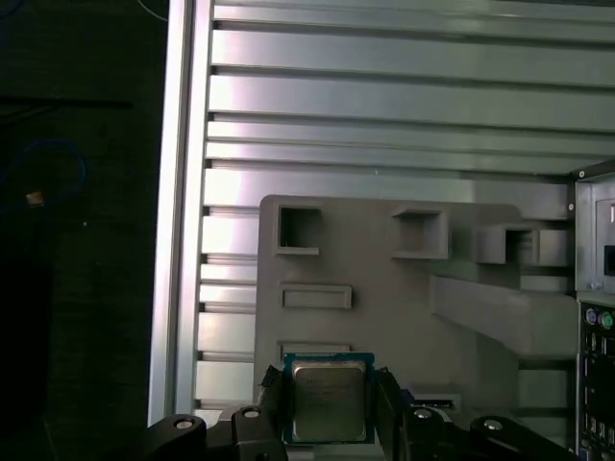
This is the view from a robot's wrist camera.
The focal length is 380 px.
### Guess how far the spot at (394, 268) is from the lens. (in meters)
around 0.311m

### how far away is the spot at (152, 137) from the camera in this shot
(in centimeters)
around 116.6cm

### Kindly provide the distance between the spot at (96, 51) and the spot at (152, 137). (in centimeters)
around 32.6cm

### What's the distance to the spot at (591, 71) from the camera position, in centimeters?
around 32.9cm

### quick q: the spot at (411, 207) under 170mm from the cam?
no

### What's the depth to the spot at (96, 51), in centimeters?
around 117.1cm

